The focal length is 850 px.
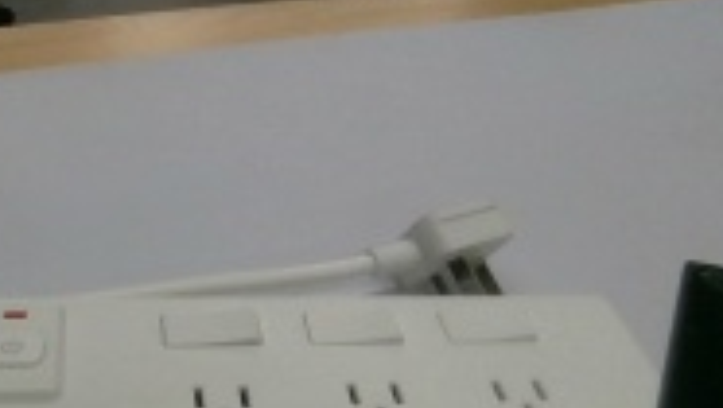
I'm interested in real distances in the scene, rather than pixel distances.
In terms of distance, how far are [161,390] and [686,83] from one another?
40.7cm

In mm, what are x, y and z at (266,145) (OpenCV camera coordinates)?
(-45, -27, 390)

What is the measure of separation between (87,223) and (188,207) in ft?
0.139

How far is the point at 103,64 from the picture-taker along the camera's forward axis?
1.394 ft

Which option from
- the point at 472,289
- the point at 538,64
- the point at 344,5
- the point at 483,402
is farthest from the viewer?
the point at 344,5

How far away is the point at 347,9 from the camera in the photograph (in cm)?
58.5

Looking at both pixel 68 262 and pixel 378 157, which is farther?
pixel 378 157

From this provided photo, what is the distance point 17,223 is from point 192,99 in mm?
129

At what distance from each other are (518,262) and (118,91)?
20.4 cm

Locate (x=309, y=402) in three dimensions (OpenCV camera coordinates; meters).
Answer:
(-0.015, 0.055, 0.235)

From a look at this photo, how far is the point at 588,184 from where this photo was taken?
0.415 meters

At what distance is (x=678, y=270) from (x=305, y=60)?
8.44 inches

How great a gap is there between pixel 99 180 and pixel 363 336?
0.145 metres

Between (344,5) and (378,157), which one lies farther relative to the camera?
(344,5)

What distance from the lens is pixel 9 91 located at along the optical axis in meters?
0.387

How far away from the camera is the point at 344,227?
35.0 cm

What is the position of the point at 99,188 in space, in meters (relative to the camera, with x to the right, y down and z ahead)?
(-0.109, -0.007, 0.338)

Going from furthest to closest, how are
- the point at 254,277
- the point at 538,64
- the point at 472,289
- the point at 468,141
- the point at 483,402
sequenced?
the point at 538,64 → the point at 468,141 → the point at 472,289 → the point at 254,277 → the point at 483,402

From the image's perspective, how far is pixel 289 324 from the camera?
25.8 centimetres

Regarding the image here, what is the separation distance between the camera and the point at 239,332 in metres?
0.249

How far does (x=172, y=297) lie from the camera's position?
0.273 meters

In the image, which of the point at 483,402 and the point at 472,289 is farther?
the point at 472,289

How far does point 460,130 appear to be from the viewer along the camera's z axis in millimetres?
437
